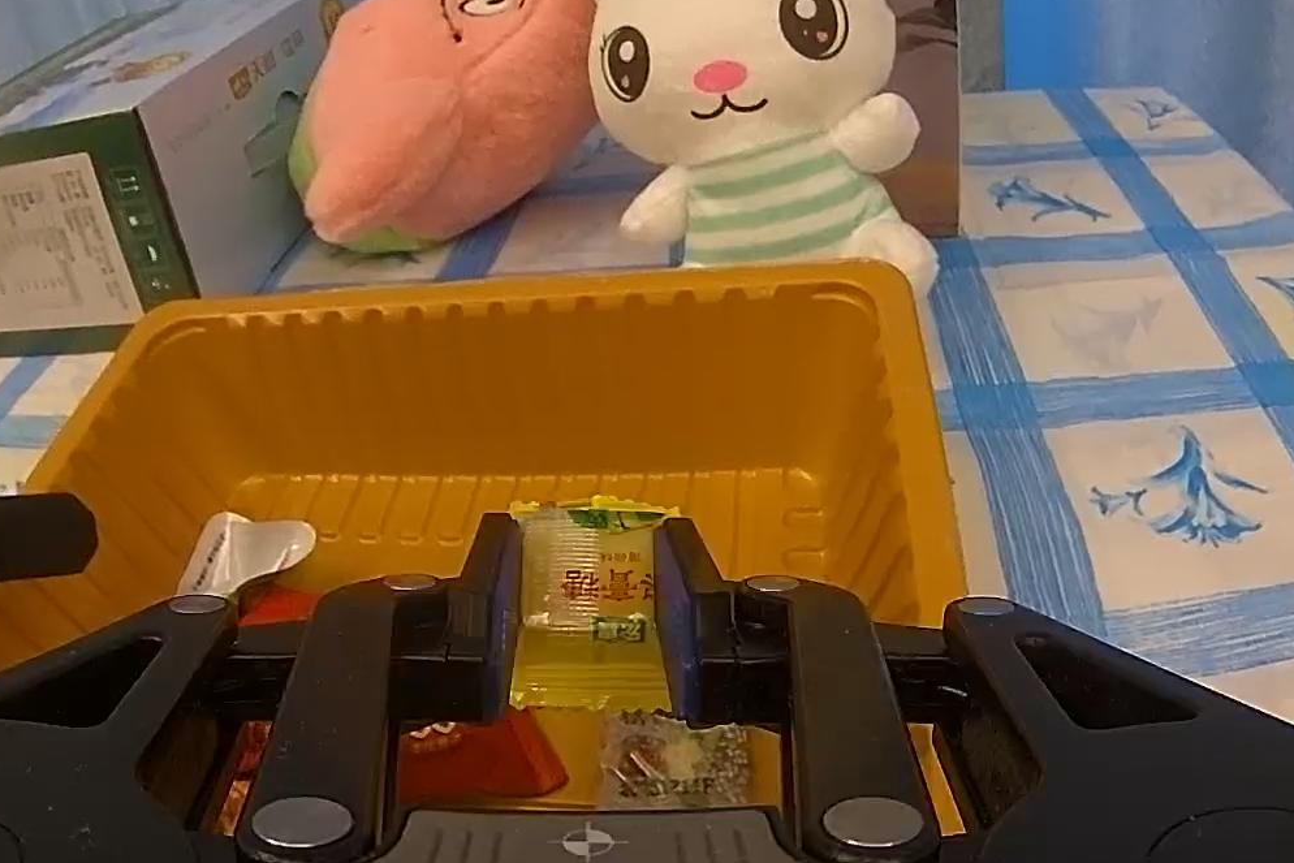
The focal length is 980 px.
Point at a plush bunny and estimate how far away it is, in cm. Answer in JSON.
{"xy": [736, 63], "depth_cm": 34.3}
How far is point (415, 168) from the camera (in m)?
0.434
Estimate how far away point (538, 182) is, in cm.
50.9
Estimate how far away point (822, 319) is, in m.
0.294
